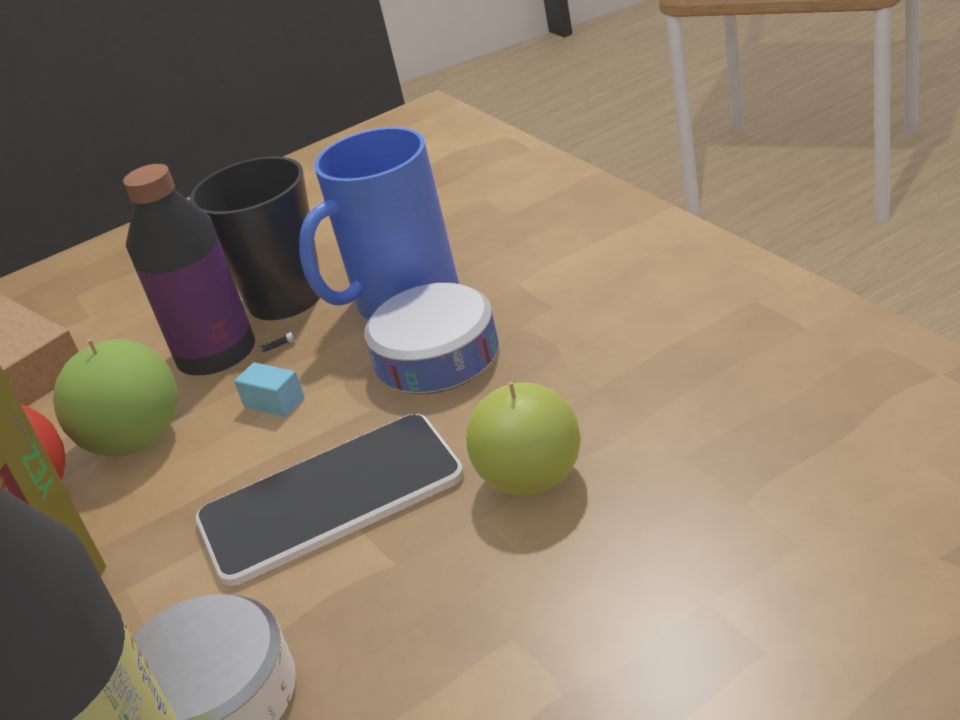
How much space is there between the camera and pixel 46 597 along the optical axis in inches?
15.18

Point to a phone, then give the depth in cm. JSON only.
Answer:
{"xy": [326, 498], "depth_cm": 68.9}

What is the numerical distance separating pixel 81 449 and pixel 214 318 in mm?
123

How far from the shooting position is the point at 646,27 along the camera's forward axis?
3.379 m

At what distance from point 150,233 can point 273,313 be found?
0.408 feet

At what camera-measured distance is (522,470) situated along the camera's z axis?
637 mm

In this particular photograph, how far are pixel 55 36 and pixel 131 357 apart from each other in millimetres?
468

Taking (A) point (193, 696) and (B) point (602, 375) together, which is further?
(B) point (602, 375)

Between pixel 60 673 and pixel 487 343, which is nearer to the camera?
pixel 60 673

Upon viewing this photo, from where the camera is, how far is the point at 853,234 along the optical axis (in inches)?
91.08

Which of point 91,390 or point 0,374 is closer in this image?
point 0,374

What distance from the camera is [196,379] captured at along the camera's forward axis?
83.4 centimetres

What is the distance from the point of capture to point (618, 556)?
2.031 feet

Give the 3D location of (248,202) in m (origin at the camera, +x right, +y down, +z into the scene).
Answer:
(-0.173, -0.118, 0.889)

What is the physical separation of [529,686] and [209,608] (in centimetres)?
16.5

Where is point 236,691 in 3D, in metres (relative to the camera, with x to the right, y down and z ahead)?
(-0.112, 0.153, 0.549)

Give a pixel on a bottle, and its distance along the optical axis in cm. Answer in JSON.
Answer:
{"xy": [185, 275], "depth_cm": 79.1}

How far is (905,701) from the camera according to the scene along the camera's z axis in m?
0.517

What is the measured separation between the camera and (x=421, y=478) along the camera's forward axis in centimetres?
68.7
